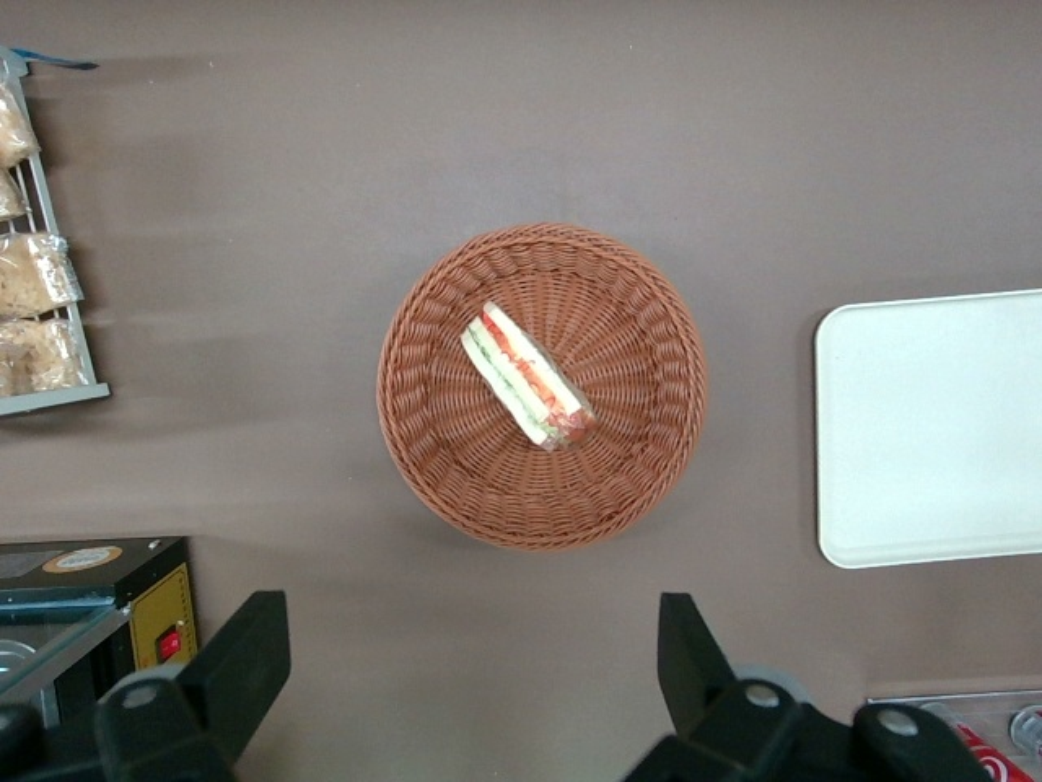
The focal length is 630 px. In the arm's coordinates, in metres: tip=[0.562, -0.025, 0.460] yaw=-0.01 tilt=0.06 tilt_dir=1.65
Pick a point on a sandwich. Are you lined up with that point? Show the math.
Sandwich: at (525, 375)
Going straight down, the gripper lands at: (513, 403)
Offset right in the picture ≈ 0.012 m
Offset up in the picture ≈ 0.034 m
Picture right, in the arm's axes = (cos(yaw), sin(yaw)) = (cos(-0.01), sin(-0.01)) = (1.000, -0.010)
Picture up, in the arm's axes = (-sin(yaw), cos(yaw)) = (0.010, 1.000)
Move = offset right × picture right + offset up × picture up = 0.012 × (1.000, -0.010) + 0.034 × (0.010, 1.000) = (0.012, 0.034) m
Target = tip + move = (0.562, -0.025) + (0.012, 0.034) = (0.574, 0.009) m
Length of the move = √(0.012² + 0.034²) = 0.036 m
Lined up (within 0.02 m)? 0.036 ≥ 0.02, so no
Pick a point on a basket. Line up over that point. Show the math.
Basket: at (427, 473)
Going straight down, the gripper lands at: (513, 403)
Offset right in the picture ≈ -0.080 m
Offset up in the picture ≈ -0.060 m
Picture right, in the arm's axes = (cos(yaw), sin(yaw)) = (cos(-0.01), sin(-0.01)) = (1.000, -0.010)
Picture up, in the arm's axes = (-sin(yaw), cos(yaw)) = (0.010, 1.000)
Move = offset right × picture right + offset up × picture up = -0.080 × (1.000, -0.010) + (-0.060) × (0.010, 1.000) = (-0.081, -0.059) m
Target = tip + move = (0.562, -0.025) + (-0.081, -0.059) = (0.481, -0.084) m
Length of the move = √((-0.081)² + (-0.059)²) = 0.100 m
Lined up to begin with (within 0.02 m)? 0.100 ≥ 0.02, so no
